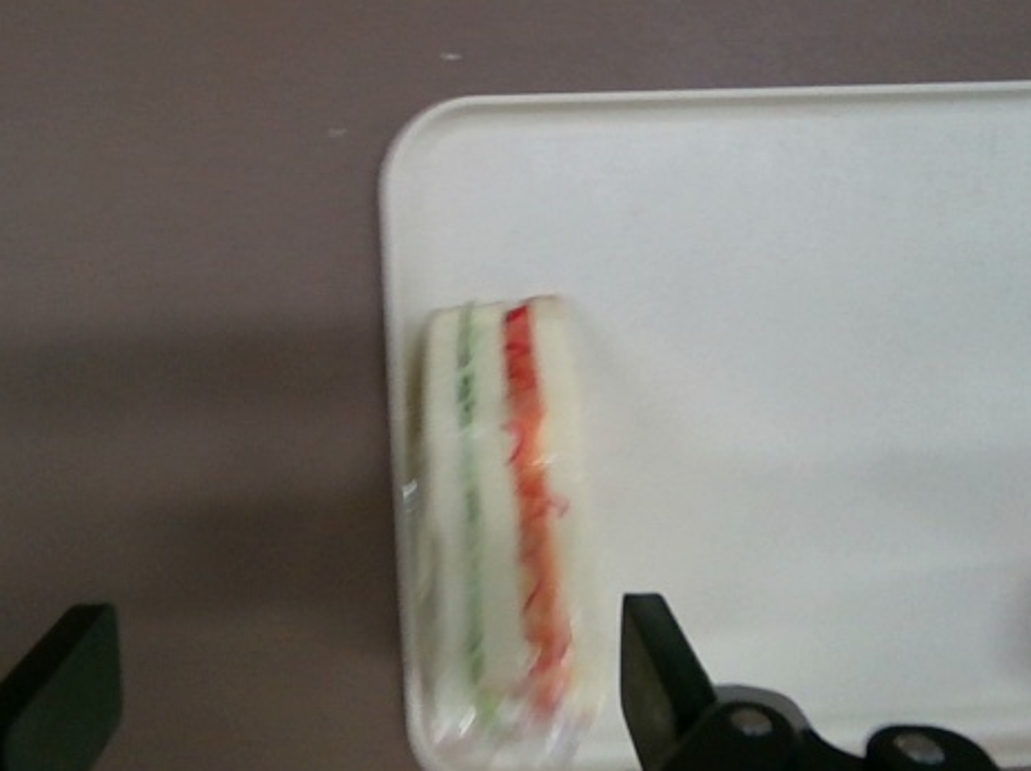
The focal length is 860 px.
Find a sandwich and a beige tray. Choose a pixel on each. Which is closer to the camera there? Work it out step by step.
Sandwich: pixel (504, 521), depth ≈ 26.6 cm
Beige tray: pixel (848, 322), depth ≈ 33.2 cm
Compare the depths: 26.6 < 33.2
Closer: sandwich
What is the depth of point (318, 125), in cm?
32.1
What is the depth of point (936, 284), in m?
0.33
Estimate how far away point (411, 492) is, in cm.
33.1
